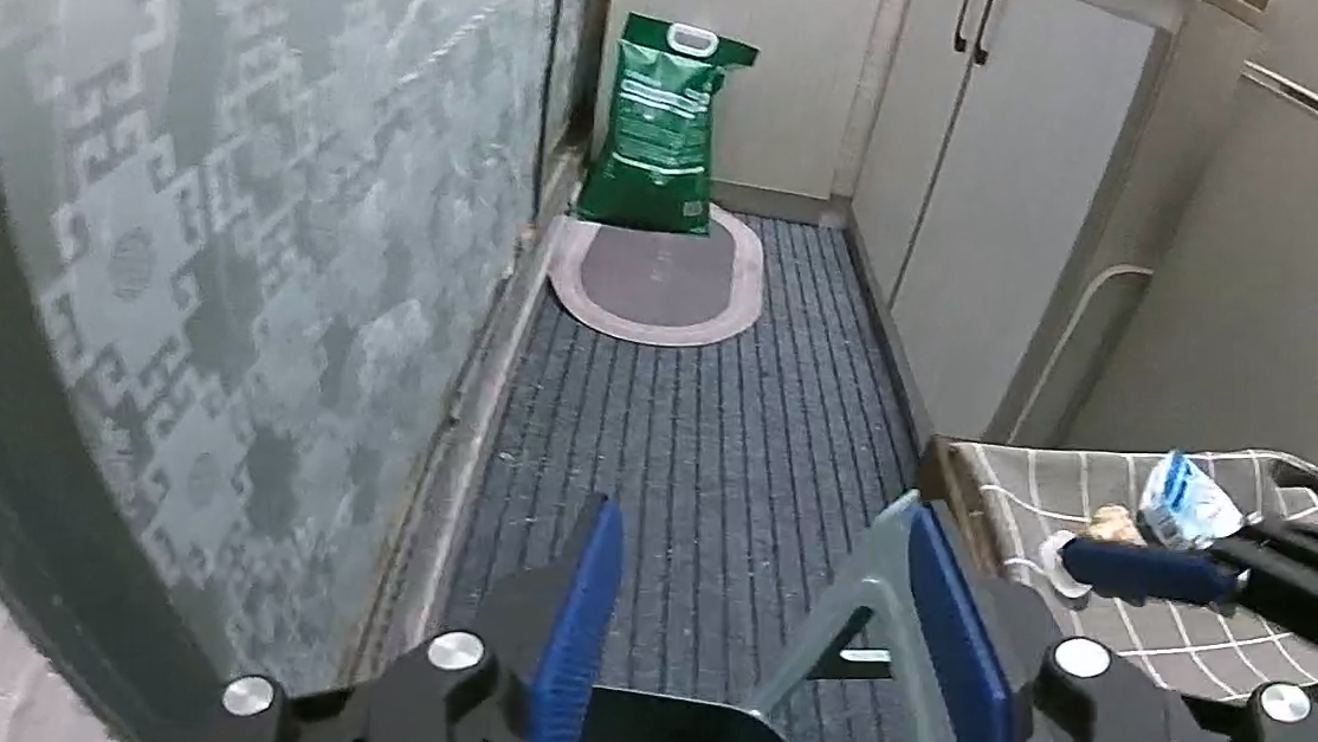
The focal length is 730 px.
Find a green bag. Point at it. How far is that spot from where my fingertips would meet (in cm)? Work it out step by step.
Where the fingertips would meet: at (760, 519), depth ~ 13.1 cm
Green bag: at (647, 178), depth ~ 139.5 cm
Forward = object depth - fingertip depth = 139.5 - 13.1 = 126.4 cm
Right of the fingertips ~ -22.4 cm
Down from the fingertips ~ -33.2 cm
Distance = sqrt(forward**2 + right**2 + down**2) = sqrt(126.4**2 + (-22.4)**2 + (-33.2)**2) = 132.6 cm
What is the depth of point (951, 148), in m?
1.063
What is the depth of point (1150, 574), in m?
0.196
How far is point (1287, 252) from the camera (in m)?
0.465
